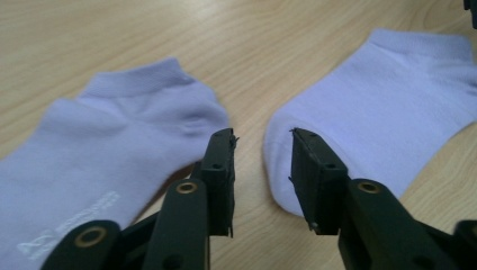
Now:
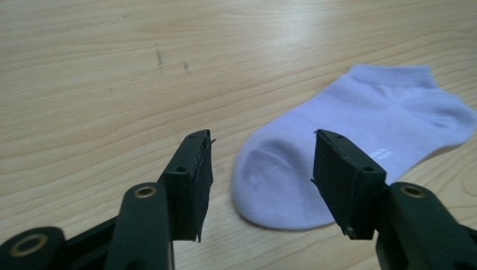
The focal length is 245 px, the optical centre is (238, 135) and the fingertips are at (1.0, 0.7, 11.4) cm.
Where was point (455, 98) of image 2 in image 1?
[206, 94]
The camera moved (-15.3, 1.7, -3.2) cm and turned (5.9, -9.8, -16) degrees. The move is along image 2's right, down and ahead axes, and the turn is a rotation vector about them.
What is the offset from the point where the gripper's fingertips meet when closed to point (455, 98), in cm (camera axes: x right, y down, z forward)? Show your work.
Match in image 1: (206, 94)
Lens distortion: small
Without the rotation = (206, 94) rotated by (-5.9, 9.8, 16) degrees = (257, 118)
Shift in x = 257 - 455 = -198 px
Pixels from centre = 257 - 238 = 19 px
Depth = (focal length * move right - pixels from centre * move ahead) / shift = (245 * (-15.3) - 19 * (-3.2)) / (-198) = (-3748.5 - (-60.8)) / (-198) = -3687.7 / (-198) = 18.6 cm
Right of the camera = (x - centre x) * depth / focal length = (455 - 238) * 18.6 / 245 = 16.5 cm
Down from the camera = (y - centre y) * depth / focal length = (98 - 135) * 18.6 / 245 = -2.8 cm
From the fingertips = (right, down, depth) - fingertips = (16.5, -2.8, 18.6) - (1.0, 0.7, 11.4) = (15.5, -3.5, 7.2) cm
Between the fingers? no
